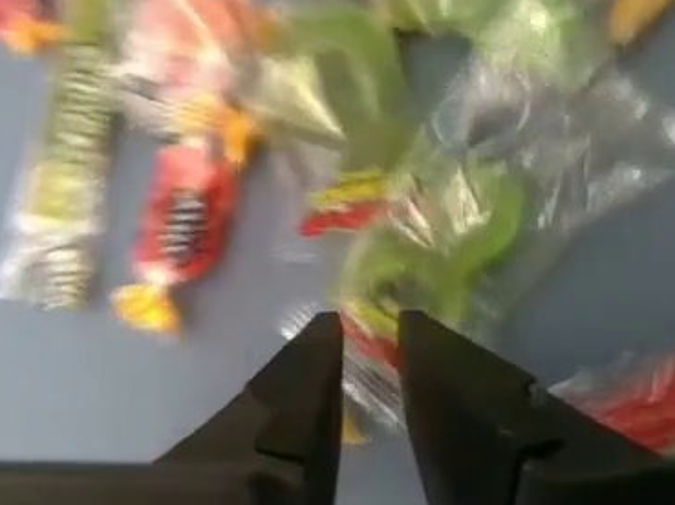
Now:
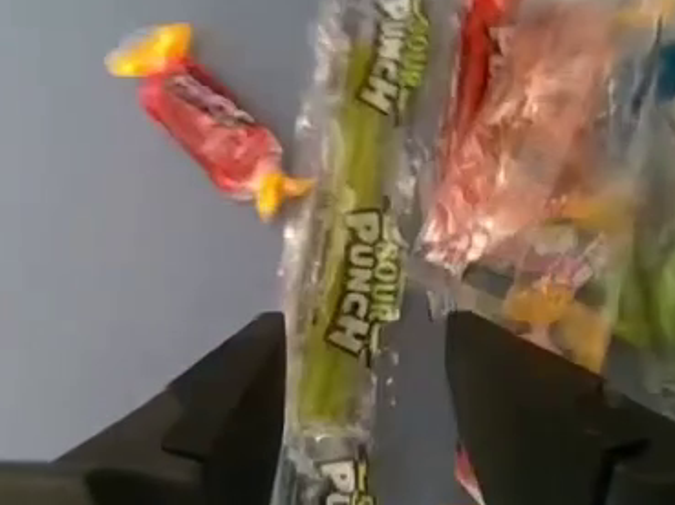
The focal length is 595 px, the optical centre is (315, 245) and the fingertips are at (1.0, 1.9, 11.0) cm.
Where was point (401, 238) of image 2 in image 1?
[107, 64]
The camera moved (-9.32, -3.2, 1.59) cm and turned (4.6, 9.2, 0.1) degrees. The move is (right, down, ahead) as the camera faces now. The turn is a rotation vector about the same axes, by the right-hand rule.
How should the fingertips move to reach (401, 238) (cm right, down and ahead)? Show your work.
In image 1: (107, 64)
Lens distortion: small
Without the rotation = (107, 64) rotated by (-4.6, -9.2, -0.1) degrees = (-2, 105)
Disparity in x = -2 - 401 = -403 px
Pixels from centre = -2 - 315 = -317 px
Depth = (focal length * move right - pixels from centre * move ahead) / disparity = (595 * (-9.32) - (-317) * 1.59) / (-403) = (-5545.4 - (-504.03)) / (-403) = -5041.37 / (-403) = 12.5 cm
Right of the camera = (x - centre x) * depth / focal length = (401 - 315) * 12.5 / 595 = 1.8 cm
Down from the camera = (y - centre y) * depth / focal length = (238 - 245) * 12.5 / 595 = -0.1 cm
Offset = (right, down, depth) - fingertips = (1.8, -0.1, 12.5) - (1.0, 1.9, 11.0) = (0.8, -2.0, 1.5) cm
If I closed now, would that point be between the fingertips? no
